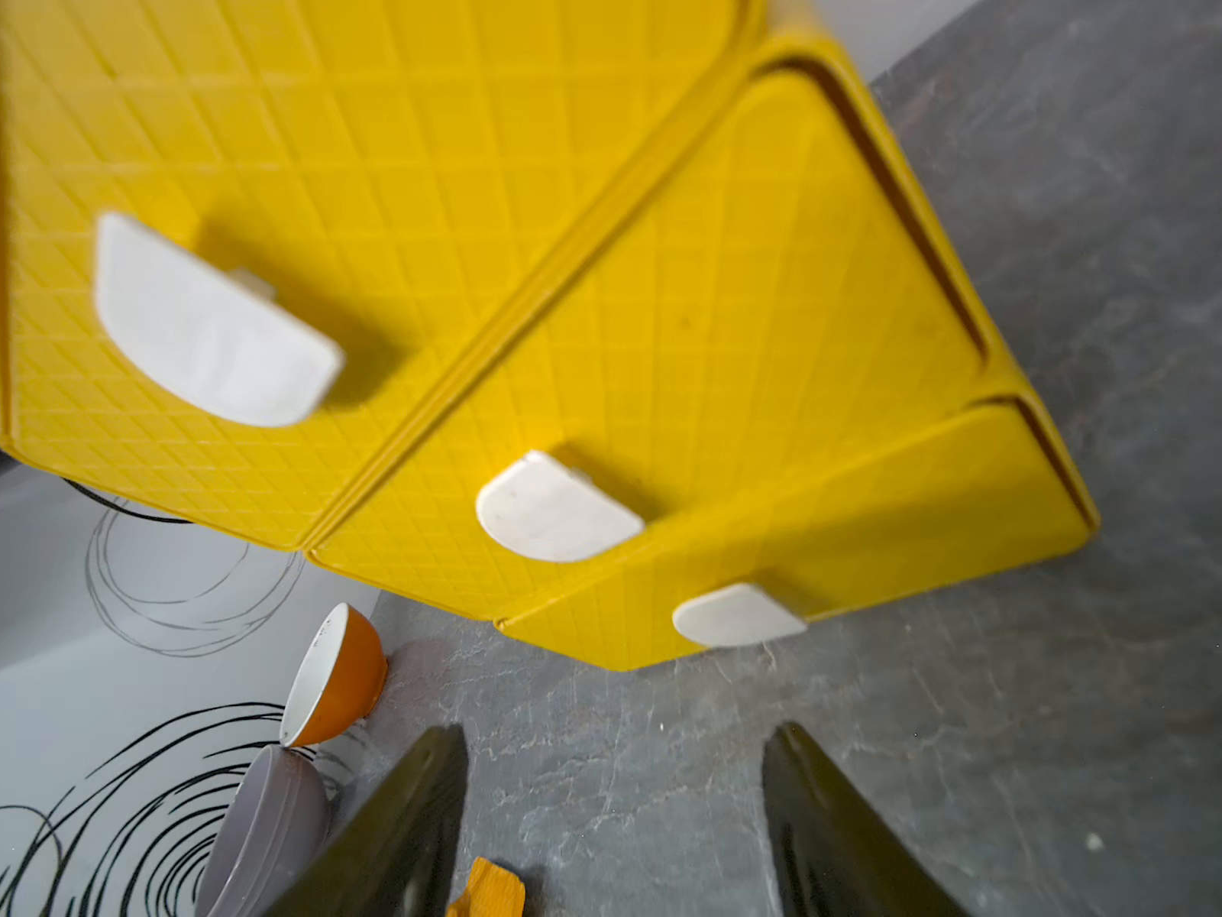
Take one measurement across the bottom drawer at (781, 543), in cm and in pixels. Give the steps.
Actual size ≈ 17.1 cm
Endpoints: (509, 617), (1056, 470)
Apparent size = √((1056 - 509)² + (617 - 470)²) = 566 px
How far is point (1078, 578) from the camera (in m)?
0.136
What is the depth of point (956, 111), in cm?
24.1
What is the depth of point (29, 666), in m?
0.479
